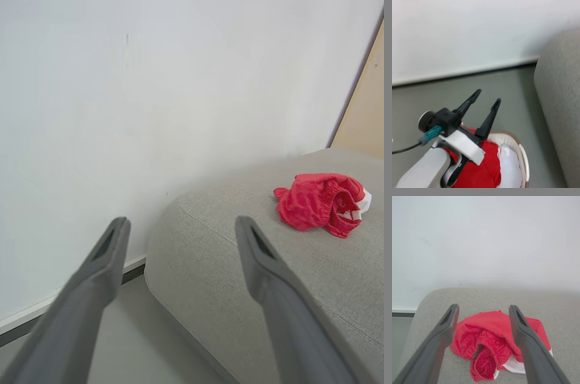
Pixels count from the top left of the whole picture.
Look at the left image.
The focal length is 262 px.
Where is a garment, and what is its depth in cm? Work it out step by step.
Pixel: (319, 203)
Edges: (315, 227), (325, 173)
Apparent span = √((325 - 315)² + (227 - 173)²) = 55 px
Physical span ≈ 9.4 cm
Distance = focal length · physical span / apparent span = 262 · 9.4 / 55 = 44.8 cm
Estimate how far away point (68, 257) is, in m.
0.550
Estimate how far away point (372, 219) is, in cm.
49.2
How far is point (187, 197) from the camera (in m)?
0.542
